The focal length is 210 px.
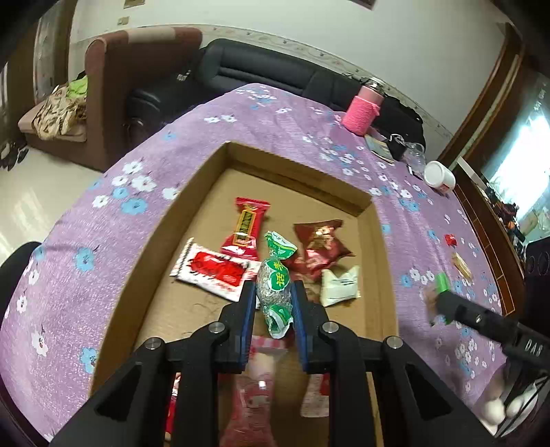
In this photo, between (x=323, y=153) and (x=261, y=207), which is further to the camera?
(x=323, y=153)

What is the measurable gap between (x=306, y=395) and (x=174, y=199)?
18.1 cm

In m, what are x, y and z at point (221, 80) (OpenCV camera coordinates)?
(-0.354, -1.033, 1.153)

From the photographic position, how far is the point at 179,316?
0.457 ft

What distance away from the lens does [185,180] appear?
22.2cm

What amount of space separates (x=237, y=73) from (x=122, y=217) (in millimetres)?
1475

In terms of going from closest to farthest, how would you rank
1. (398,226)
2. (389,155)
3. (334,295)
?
(334,295), (398,226), (389,155)

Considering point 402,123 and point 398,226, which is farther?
point 402,123

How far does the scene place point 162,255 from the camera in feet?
0.493

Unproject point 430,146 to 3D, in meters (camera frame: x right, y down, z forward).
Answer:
(1.465, -0.787, 1.452)

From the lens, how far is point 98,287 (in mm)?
120

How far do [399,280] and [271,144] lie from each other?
283 millimetres

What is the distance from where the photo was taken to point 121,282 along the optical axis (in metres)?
0.133

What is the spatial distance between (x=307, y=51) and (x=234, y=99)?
1.347m

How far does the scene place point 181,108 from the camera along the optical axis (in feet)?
3.394

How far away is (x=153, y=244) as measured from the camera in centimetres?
13.6

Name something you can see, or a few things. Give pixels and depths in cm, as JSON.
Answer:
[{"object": "wrapped candy", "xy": [275, 285], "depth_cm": 11.6}, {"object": "jar", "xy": [439, 174], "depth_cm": 48.4}, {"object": "desk", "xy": [103, 241], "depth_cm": 14.2}, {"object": "armchair", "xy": [134, 79], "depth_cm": 78.6}, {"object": "cardboard box", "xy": [375, 261], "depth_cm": 21.6}, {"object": "sofa", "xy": [261, 72], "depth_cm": 115.5}]

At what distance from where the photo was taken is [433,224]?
383mm
